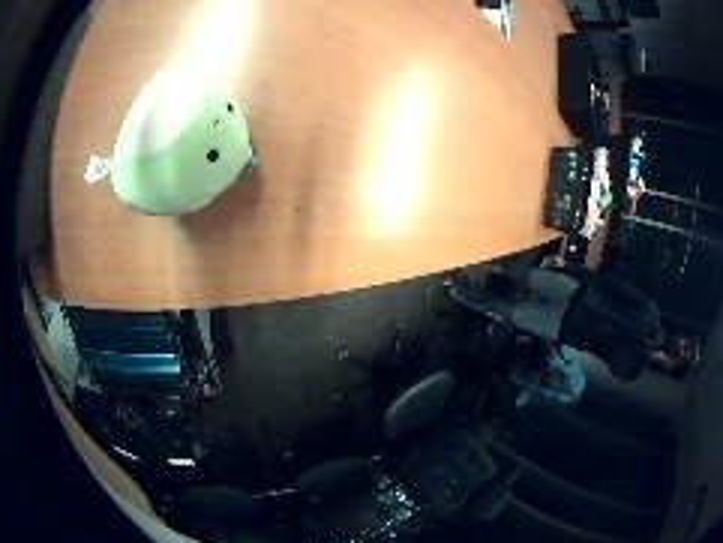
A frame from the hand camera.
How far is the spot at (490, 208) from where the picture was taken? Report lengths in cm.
48.7 centimeters
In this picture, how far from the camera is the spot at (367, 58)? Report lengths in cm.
23.0 centimeters
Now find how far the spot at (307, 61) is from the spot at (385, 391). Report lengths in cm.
198.9 centimeters
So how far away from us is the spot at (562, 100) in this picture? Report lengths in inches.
17.9 inches
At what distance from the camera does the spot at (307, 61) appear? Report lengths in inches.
8.1 inches
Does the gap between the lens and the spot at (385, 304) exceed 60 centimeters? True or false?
true
